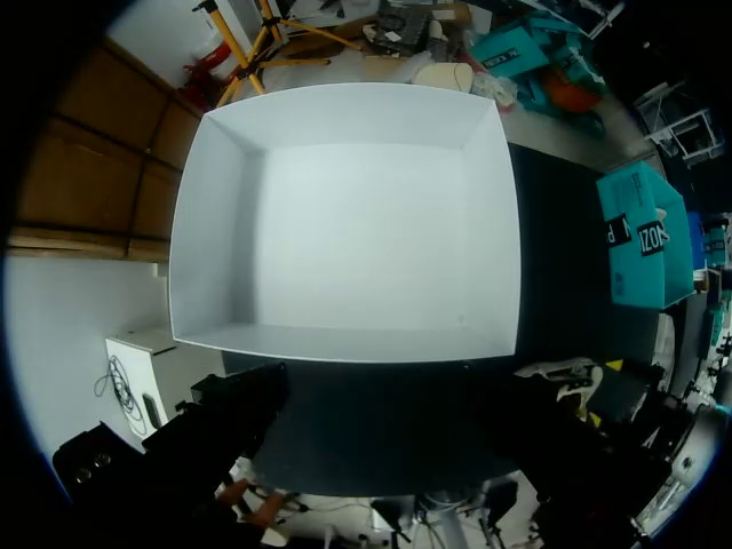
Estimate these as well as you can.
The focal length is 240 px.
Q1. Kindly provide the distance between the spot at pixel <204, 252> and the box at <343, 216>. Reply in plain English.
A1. Straight line: 20.8 centimeters.

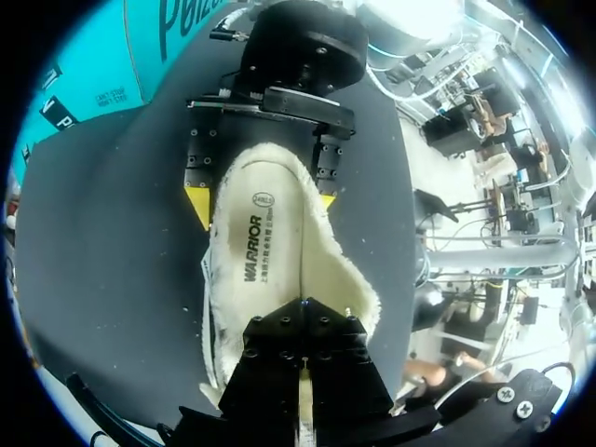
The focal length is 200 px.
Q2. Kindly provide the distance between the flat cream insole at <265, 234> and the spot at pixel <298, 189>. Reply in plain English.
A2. Straight line: 4.4 centimeters.

